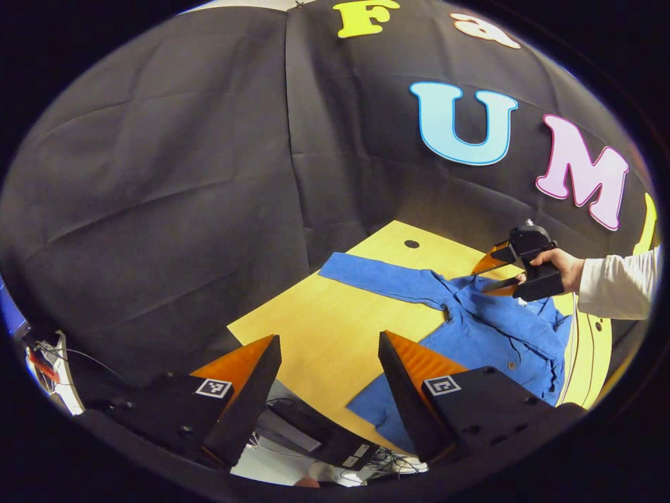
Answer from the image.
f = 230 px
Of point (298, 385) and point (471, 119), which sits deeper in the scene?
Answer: Farther: point (471, 119)
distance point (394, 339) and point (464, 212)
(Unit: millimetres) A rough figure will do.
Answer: I get 634 mm.
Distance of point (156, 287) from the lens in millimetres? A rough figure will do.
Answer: It's roughly 541 mm from the lens.
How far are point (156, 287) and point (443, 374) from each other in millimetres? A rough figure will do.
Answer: Somewhere around 776 mm.
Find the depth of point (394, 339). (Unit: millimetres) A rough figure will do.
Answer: It's 131 mm away.
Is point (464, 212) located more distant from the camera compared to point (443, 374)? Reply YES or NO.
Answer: YES
